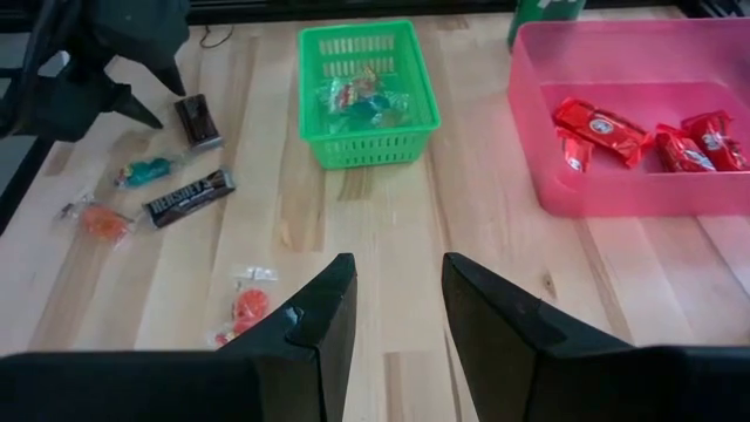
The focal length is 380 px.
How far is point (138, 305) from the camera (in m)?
0.284
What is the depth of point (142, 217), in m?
0.326
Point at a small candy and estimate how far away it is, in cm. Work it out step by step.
Position in the image: (594, 123)
Opposite edges: (561, 103), (644, 152)
Size in pixels = √((644 − 561)² + (152 − 103)²) = 96 px
Real size ≈ 8.6 cm
Depth = focal length × real size / size in pixels = 380 × 8.6 / 96 = 34.0 cm
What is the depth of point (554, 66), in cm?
39.5
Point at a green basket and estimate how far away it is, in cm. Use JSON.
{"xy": [345, 47], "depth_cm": 39.2}
